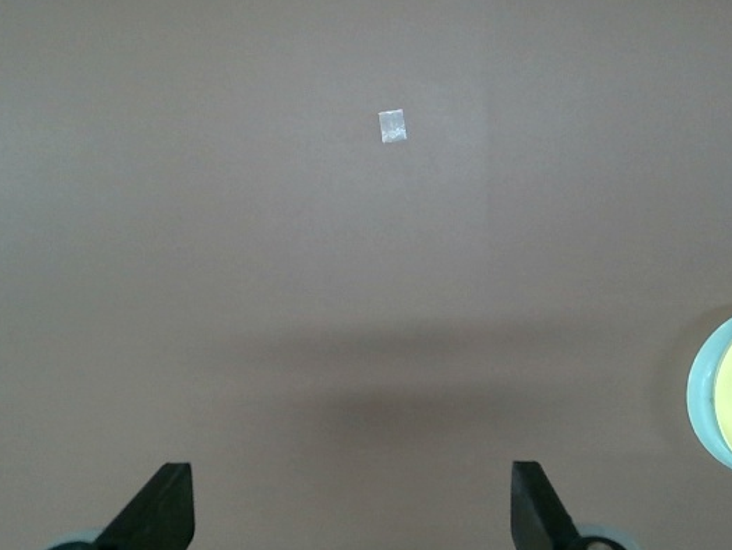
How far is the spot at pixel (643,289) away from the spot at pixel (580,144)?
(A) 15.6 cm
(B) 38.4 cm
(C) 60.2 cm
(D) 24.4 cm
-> A
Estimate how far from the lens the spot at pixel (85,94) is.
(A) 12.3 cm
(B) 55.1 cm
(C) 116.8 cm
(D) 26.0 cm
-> B
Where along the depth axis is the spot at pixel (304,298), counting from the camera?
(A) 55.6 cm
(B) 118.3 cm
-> A
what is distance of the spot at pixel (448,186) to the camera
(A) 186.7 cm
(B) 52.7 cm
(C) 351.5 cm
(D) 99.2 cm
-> B
